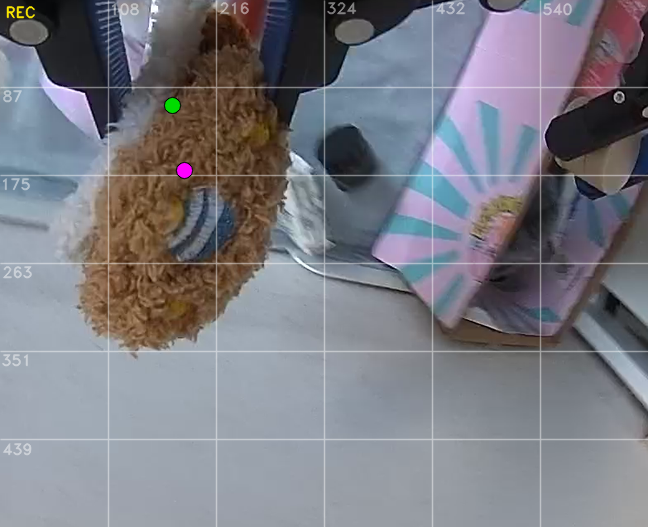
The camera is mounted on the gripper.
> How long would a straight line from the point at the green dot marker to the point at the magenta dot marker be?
1.3 cm.
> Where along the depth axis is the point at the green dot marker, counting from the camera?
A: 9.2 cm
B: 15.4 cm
A
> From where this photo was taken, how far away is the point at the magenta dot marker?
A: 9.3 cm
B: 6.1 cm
A
